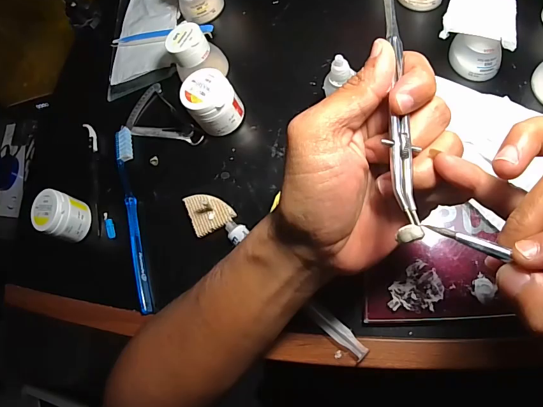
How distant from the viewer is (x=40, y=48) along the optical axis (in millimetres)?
587

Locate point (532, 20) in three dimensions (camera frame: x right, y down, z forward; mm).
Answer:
(276, -203, 321)

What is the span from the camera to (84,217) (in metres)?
0.363

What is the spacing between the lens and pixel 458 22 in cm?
26.4

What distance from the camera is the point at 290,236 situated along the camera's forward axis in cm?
19.6

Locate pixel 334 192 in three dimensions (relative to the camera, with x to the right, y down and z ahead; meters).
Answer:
(0.028, -0.005, 0.175)

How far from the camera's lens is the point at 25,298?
38.7 cm

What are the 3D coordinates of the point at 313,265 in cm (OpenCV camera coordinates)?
(2.2, 3.3, 20.6)

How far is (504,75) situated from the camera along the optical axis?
0.307 meters

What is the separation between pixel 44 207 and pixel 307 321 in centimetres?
26.4

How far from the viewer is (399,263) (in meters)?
0.281

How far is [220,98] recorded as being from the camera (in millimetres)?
319

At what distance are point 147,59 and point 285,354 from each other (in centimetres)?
33.7

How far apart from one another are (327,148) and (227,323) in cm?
12.5

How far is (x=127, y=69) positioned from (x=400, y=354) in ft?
1.313

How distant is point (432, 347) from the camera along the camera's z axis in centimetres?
26.1
